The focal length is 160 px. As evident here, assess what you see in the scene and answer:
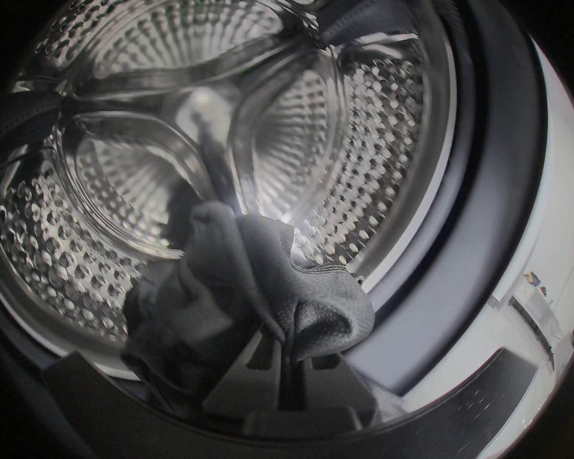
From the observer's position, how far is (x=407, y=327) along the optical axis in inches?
3.09

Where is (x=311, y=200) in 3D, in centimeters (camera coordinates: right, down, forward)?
(5.5, -6.2, 33.3)

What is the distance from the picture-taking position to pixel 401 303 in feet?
0.30

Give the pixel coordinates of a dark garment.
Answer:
[240, 281]

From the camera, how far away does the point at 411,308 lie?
0.08 metres

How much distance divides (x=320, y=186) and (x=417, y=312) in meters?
0.28

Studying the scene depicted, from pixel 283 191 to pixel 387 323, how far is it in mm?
277

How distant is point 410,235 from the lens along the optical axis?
0.10m

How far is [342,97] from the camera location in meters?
0.22

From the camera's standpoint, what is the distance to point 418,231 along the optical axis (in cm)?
9.6

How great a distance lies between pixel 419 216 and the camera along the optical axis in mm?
97

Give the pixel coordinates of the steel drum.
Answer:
(299, 131)

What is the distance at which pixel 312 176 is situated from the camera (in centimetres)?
31.9

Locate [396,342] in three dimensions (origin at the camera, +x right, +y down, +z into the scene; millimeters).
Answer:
(75, 77, 77)
